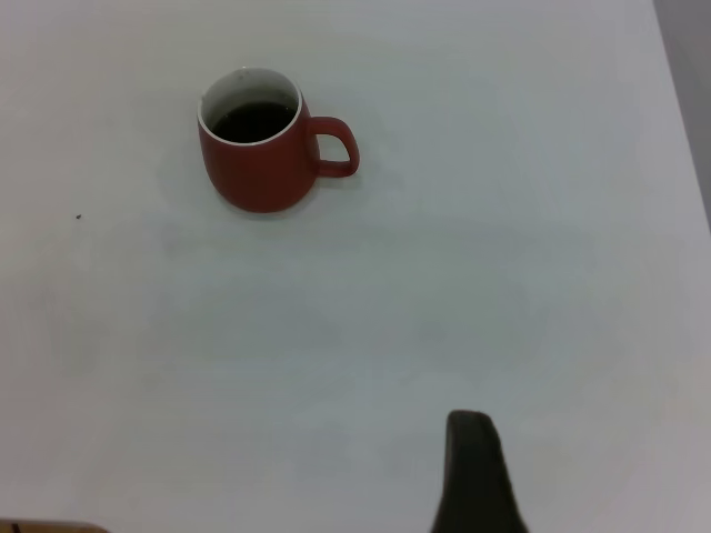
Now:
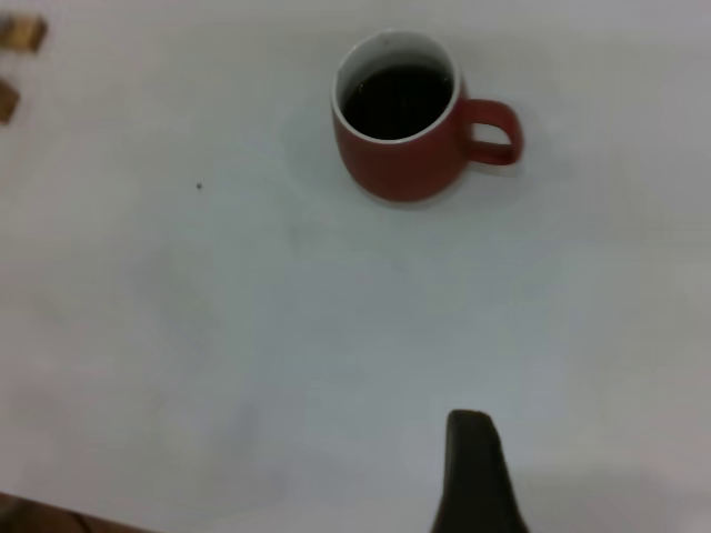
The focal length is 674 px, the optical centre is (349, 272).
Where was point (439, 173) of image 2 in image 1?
[293, 179]
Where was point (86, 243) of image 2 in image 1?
out of view
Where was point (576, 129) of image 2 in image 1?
[399, 152]
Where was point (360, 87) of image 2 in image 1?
[221, 117]
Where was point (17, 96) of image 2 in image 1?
out of view
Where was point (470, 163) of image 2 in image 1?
[318, 180]
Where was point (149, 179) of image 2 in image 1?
[27, 213]
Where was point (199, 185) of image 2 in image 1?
[79, 217]
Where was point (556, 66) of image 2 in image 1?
[379, 109]
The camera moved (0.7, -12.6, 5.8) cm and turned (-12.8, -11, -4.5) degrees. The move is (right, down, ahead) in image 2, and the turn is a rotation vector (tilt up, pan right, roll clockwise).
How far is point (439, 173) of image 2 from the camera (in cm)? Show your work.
Match in image 1: (293, 179)
Lens distortion: small
With the camera's turn undone = (293, 179) rotated by (12.8, 11, 4.5) degrees = (438, 18)
Disparity in y = 18 − 173 = -155 px
Pixels from centre = 18 − 272 = -254 px
Depth = (focal length × move down − pixels from centre × move ahead) ÷ disparity = (674 × (-12.6) − (-254) × 5.8) ÷ (-155) = (-8492.4 − (-1473.2)) ÷ (-155) = -7019.2 ÷ (-155) = 45.3 cm
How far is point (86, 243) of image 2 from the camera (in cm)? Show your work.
Match in image 1: out of view, so can't triangulate
Depth by eye ≈ 52.8 cm
